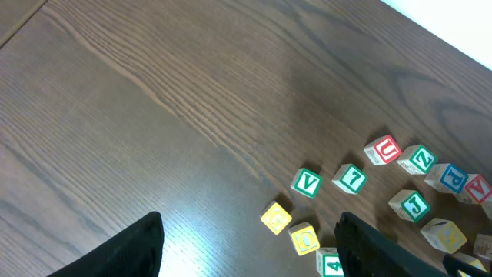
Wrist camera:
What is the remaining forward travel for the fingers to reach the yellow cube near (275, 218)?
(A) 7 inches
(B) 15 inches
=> (A)
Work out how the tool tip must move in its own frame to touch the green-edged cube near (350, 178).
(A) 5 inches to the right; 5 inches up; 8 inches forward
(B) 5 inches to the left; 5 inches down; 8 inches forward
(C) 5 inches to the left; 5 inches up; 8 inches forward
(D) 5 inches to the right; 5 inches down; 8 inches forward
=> (D)
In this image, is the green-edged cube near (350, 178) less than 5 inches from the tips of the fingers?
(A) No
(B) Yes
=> (A)
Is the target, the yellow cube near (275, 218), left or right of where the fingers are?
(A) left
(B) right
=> (B)
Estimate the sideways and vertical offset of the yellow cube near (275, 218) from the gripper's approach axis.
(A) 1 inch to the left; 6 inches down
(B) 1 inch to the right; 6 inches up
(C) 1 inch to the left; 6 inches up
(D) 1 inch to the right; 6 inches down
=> (D)
